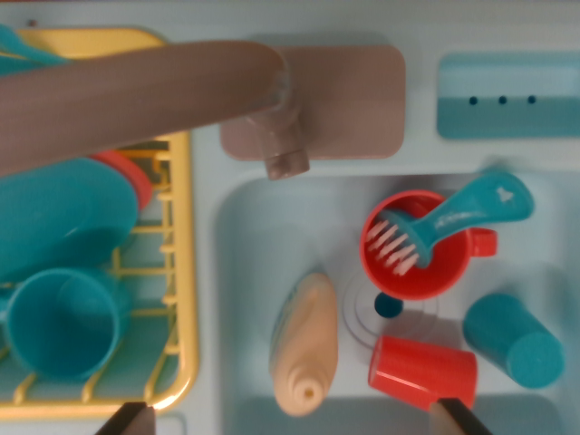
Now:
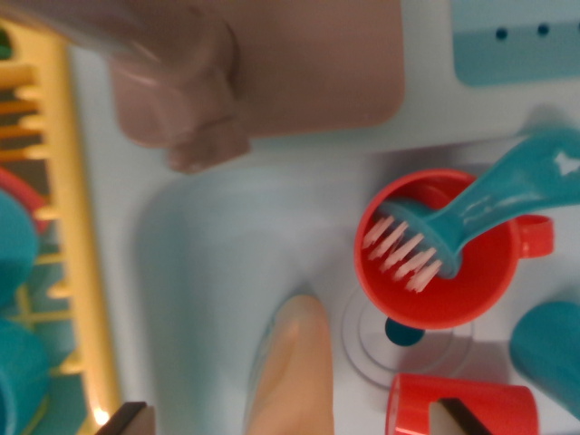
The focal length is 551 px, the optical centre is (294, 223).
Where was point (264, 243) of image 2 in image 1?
[292, 233]
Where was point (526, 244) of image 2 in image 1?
[476, 247]
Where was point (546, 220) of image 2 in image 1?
[492, 232]
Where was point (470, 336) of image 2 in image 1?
[435, 314]
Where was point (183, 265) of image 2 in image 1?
[235, 242]
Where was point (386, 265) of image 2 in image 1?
[380, 255]
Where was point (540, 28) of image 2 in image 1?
[500, 99]
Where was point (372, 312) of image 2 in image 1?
[365, 291]
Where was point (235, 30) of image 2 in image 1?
[302, 93]
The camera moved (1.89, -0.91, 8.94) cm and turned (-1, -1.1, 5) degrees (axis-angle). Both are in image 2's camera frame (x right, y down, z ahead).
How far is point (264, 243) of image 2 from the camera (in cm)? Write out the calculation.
In image 1: (292, 233)
Lens distortion: small
With the camera's turn undone = (292, 233) rotated by (1, 1.1, -5) degrees = (303, 223)
Parallax in x = 303 - 264 = 39 px
Pixels from centre = 303 - 294 = 9 px
Depth = (focal length × move right - pixels from centre × move ahead) / parallax = (551 × 1.89 - 9 × 8.94) / 39 = (1041.39 - 80.46) / 39 = 960.93 / 39 = 24.6 cm
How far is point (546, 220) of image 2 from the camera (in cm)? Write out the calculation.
In image 1: (492, 232)
Lens distortion: small
With the camera's turn undone = (492, 232) rotated by (1, 1.1, -5) degrees = (504, 205)
Parallax in x = 504 - 546 = -42 px
Pixels from centre = 504 - 294 = 210 px
Depth = (focal length × move right - pixels from centre × move ahead) / parallax = (551 × 1.89 - 210 × 8.94) / (-42) = (1041.39 - 1877.4) / (-42) = -836.01 / (-42) = 19.9 cm
